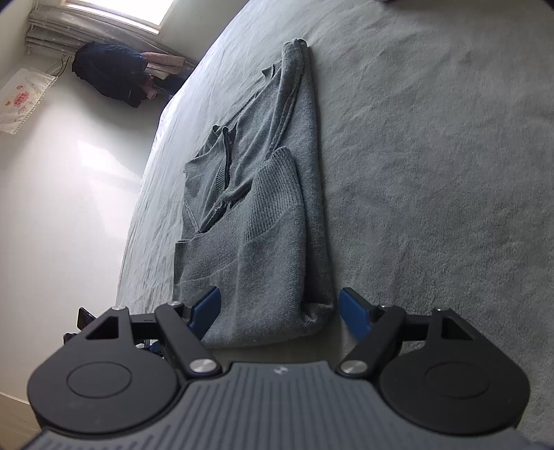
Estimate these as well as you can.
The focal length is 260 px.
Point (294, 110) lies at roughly 234mm from the camera.
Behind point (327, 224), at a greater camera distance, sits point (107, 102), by 1784mm.
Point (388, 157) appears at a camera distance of 145mm.
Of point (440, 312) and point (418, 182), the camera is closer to point (440, 312).
